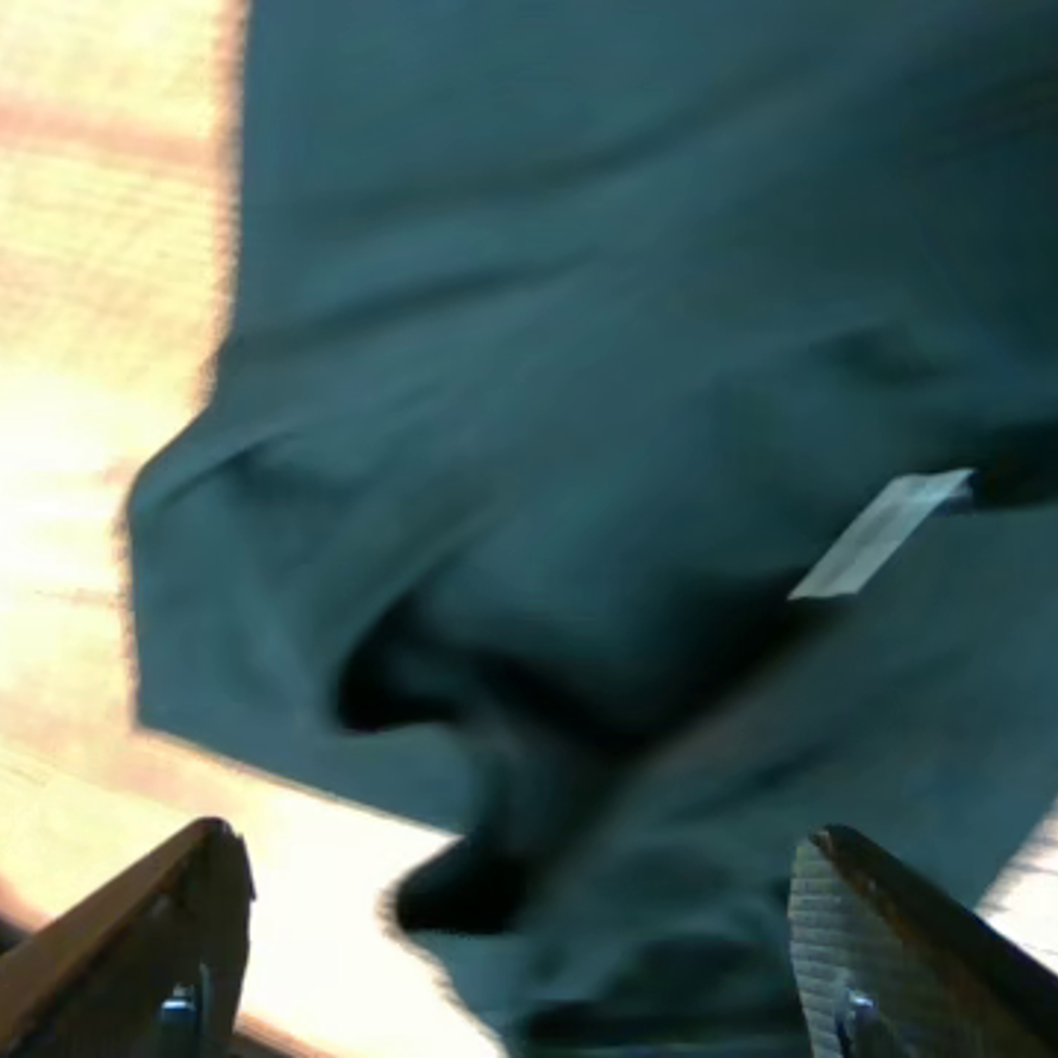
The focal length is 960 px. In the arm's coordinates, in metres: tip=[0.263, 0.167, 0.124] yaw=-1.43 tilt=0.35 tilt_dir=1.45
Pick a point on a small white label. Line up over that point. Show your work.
Small white label: at (915, 495)
Going straight down, the gripper lands at: (719, 495)
Gap right in the image ≈ 0.040 m
Gap up in the image ≈ 0.004 m
Image right, in the arm's axes = (cos(yaw), sin(yaw)) = (cos(-1.43), sin(-1.43)) = (0.140, -0.990)
Image up, in the arm's axes = (-sin(yaw), cos(yaw)) = (0.990, 0.140)
Move = gap right · image right + gap up · image up = 0.040 · (0.140, -0.990) + 0.004 · (0.990, 0.140) = (0.010, -0.039) m
Target = tip + move = (0.263, 0.167) + (0.010, -0.039) = (0.273, 0.128) m
Distance to move = √(0.010² + (-0.039)²) = 0.040 m
Lined up before moving (within 0.02 m)? 0.040 ≥ 0.02, so no
